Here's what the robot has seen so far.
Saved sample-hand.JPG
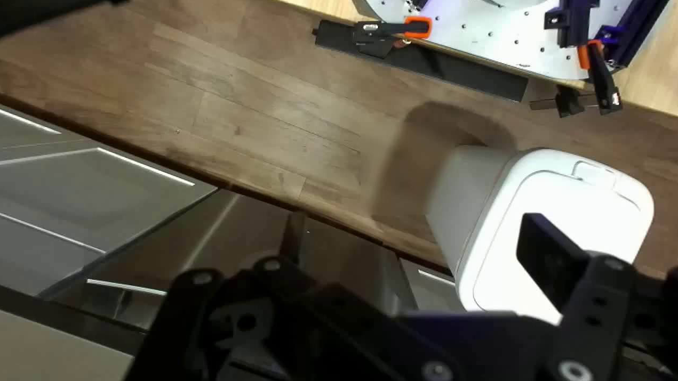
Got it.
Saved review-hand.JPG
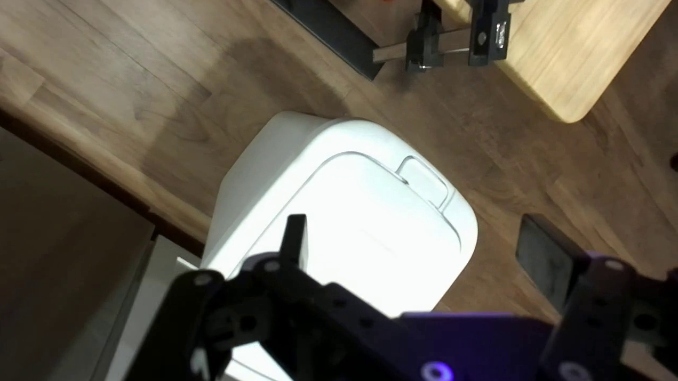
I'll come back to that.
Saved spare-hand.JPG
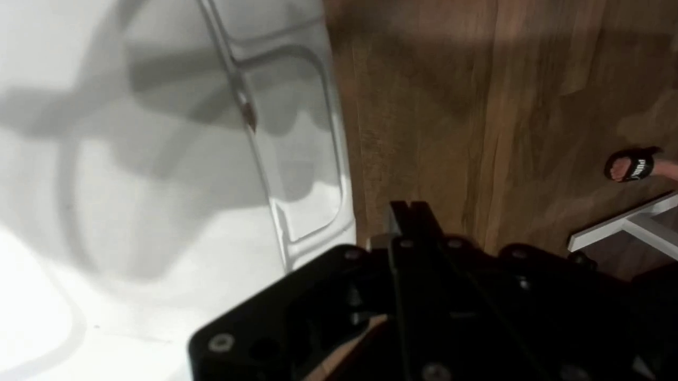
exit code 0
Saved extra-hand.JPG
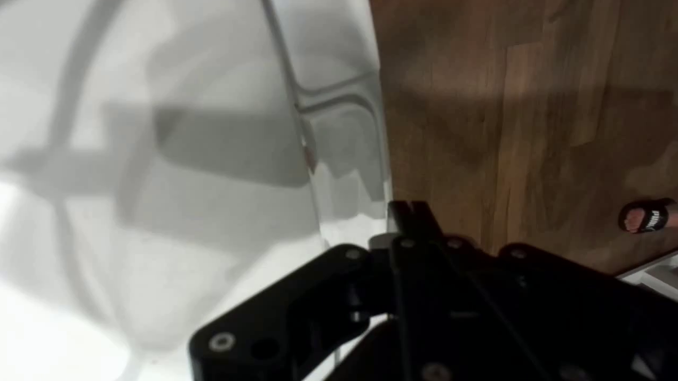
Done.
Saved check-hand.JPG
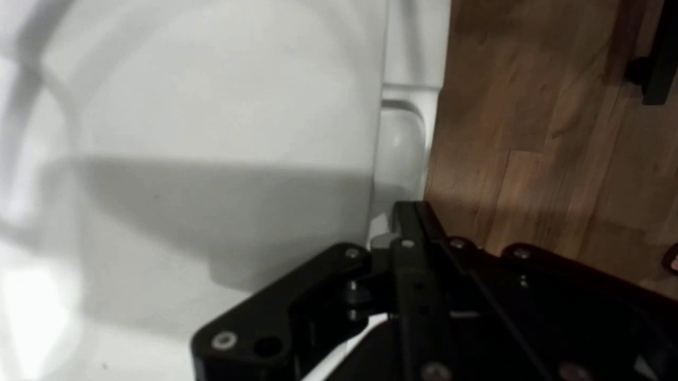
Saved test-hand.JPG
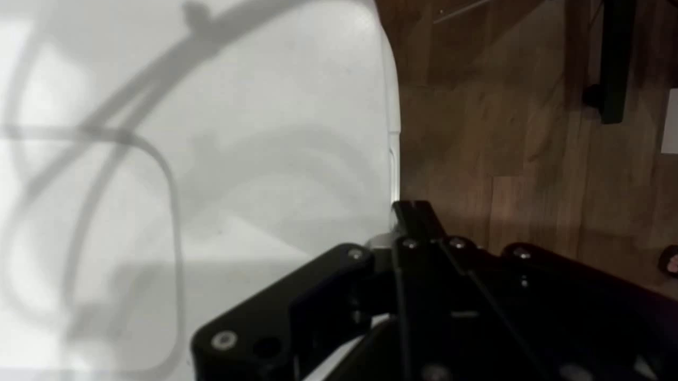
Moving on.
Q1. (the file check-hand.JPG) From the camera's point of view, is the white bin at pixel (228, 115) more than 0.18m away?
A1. no

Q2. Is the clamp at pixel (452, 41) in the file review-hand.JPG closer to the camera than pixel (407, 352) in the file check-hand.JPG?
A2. no

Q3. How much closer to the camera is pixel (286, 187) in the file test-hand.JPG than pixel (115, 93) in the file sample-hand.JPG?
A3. 1.12m

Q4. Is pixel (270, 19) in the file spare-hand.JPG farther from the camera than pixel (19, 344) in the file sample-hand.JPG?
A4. no

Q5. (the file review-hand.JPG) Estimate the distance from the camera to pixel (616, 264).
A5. 0.12m

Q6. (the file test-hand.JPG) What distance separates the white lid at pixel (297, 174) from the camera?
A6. 0.24m

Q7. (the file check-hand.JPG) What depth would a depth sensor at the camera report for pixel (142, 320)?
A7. 0.14m

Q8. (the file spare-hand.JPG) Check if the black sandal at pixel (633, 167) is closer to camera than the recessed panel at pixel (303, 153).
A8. no

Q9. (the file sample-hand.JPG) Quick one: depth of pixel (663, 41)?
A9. 0.56m

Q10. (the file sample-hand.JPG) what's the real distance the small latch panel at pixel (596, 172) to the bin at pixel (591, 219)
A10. 0.09m

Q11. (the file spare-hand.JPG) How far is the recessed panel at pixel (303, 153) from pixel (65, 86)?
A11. 0.08m

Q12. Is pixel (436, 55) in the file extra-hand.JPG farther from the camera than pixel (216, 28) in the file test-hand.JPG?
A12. yes

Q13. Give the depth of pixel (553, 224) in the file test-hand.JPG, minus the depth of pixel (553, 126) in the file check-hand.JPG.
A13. 0.20m

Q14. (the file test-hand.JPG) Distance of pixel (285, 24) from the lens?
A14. 0.23m

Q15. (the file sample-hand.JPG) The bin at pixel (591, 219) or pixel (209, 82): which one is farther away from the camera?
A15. pixel (209, 82)

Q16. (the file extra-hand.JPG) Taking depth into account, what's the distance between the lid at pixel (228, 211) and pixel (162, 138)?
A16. 0.04m

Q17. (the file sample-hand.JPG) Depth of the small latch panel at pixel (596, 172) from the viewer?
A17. 0.75m

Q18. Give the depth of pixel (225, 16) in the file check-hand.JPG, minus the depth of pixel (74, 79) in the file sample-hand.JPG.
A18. -1.24m

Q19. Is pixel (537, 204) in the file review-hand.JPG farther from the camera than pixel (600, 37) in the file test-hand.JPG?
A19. yes

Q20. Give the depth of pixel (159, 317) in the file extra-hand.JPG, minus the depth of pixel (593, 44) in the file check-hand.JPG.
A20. -0.77m

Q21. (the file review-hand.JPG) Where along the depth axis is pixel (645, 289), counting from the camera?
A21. 0.11m

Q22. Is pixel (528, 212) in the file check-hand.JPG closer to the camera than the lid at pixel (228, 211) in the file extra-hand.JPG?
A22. no

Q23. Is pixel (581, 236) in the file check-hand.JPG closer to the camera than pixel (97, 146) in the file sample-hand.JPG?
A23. yes

